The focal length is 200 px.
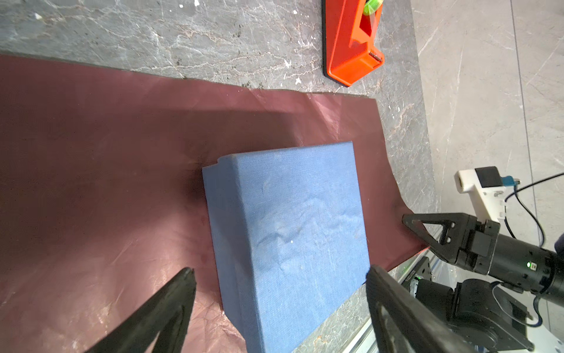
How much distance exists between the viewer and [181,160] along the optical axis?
17.0 centimetres

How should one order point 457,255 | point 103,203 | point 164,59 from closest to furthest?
1. point 103,203
2. point 164,59
3. point 457,255

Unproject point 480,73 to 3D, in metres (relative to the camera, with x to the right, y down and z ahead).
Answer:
(0.525, -0.233, 0.518)

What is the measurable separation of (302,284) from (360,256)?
7.7 centimetres

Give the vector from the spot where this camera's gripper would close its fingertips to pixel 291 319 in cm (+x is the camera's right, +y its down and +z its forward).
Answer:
(0.8, 4.7, 4.2)

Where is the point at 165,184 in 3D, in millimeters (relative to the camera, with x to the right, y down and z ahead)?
(-95, 13, 162)

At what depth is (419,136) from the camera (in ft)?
1.731

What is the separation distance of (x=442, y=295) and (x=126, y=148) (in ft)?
1.725

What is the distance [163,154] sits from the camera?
16.2 centimetres

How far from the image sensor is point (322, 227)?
0.164 meters

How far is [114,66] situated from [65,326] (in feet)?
0.546

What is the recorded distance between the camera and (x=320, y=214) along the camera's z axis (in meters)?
0.164

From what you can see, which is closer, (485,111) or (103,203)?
(103,203)

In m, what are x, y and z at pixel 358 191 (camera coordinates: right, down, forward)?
(0.077, 0.022, 0.197)

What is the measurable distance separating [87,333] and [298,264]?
0.476 feet

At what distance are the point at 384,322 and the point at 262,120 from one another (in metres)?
0.191

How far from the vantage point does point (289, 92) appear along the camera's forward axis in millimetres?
251

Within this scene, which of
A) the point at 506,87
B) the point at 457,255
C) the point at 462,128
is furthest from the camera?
the point at 462,128

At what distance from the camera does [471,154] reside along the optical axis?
0.556 m

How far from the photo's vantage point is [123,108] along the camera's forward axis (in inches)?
5.84

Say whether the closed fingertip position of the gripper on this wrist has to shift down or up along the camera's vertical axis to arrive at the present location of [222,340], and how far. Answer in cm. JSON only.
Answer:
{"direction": "down", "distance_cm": 9.6}

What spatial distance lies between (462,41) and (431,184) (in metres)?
0.369

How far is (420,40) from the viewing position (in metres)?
0.597

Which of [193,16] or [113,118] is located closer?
[113,118]

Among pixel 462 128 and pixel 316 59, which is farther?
pixel 462 128

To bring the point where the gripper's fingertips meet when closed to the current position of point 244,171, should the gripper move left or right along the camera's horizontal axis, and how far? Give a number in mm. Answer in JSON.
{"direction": "left", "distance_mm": 23}

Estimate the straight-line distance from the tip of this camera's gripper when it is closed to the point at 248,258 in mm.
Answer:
34
